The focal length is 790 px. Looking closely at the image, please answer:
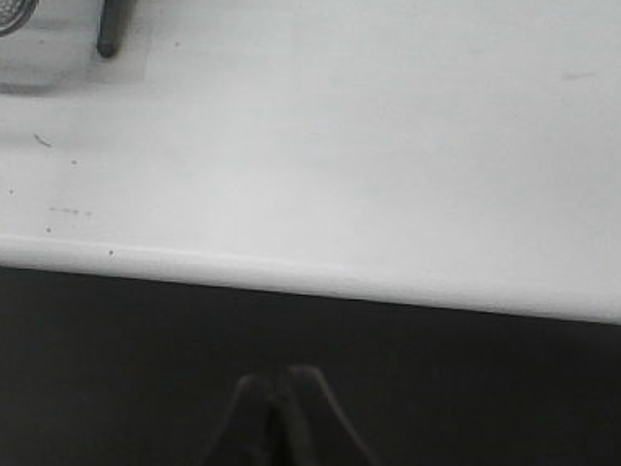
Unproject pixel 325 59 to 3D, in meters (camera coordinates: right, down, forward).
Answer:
(0.008, -0.091, 0.417)

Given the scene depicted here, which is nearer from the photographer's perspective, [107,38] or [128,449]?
[107,38]

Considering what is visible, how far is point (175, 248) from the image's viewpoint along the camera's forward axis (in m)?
0.370

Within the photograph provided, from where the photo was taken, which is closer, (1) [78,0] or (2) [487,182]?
(2) [487,182]

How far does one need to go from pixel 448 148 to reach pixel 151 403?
2.508ft

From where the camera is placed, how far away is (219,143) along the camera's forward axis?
39.4 centimetres

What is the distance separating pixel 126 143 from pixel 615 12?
26.8 centimetres

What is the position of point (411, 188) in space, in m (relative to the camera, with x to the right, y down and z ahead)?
(0.049, -0.022, 0.387)

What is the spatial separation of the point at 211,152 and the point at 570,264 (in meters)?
0.178

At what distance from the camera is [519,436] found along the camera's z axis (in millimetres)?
1022

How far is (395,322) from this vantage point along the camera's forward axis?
1050 mm

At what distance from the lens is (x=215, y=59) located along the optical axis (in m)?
0.415

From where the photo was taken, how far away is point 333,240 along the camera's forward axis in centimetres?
37.5

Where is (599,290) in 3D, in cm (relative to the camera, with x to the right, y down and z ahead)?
(13.0, 2.6, 36.9)

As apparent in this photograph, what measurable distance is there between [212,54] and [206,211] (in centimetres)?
9.2

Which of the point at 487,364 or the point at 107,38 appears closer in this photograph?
the point at 107,38

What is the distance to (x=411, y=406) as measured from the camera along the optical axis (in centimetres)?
103.8

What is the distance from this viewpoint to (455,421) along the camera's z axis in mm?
1032

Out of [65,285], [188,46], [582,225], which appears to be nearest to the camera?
[582,225]

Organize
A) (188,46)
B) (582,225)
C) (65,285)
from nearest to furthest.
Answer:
(582,225) < (188,46) < (65,285)

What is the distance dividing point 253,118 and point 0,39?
143 mm

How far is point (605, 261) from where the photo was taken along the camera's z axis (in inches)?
14.76

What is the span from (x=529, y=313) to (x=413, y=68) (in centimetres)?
13.8
